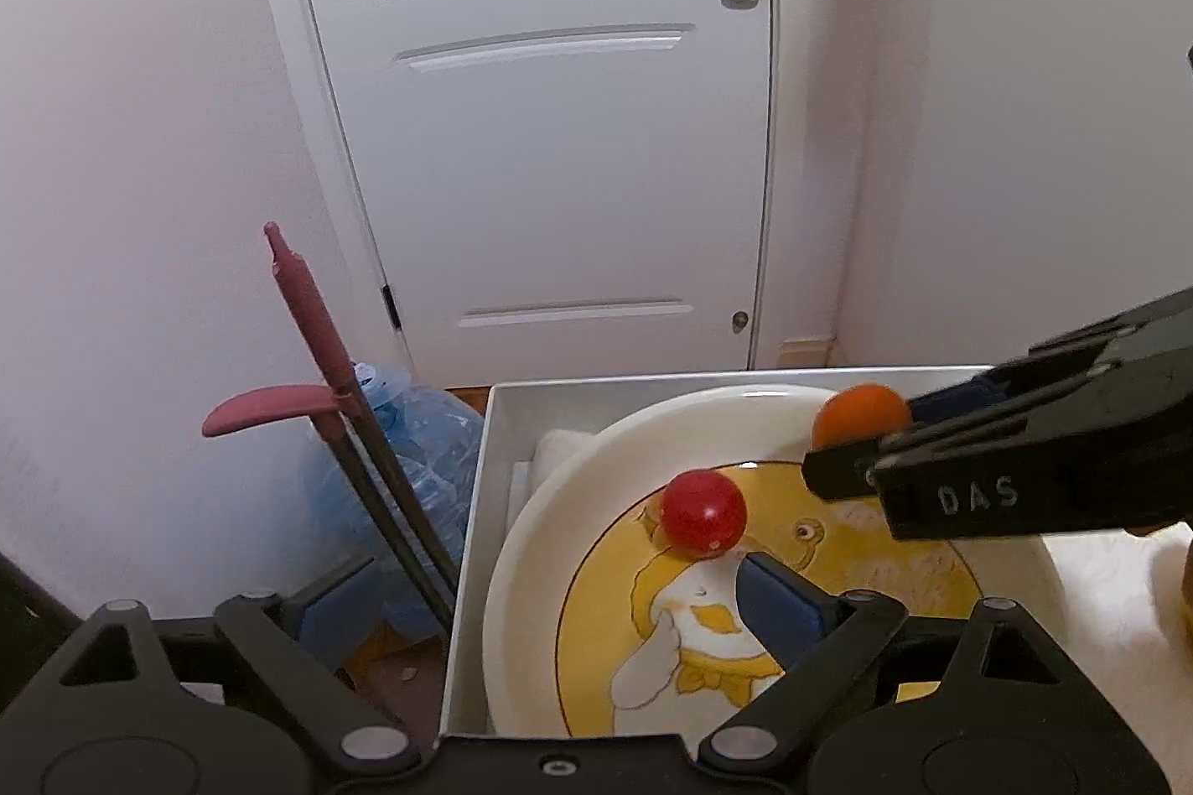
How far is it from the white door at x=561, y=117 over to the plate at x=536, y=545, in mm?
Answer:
970 millimeters
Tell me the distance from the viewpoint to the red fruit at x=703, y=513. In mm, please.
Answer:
207 millimeters
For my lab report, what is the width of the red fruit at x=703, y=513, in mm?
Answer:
32 millimeters
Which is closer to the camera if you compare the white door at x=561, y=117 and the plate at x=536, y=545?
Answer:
the plate
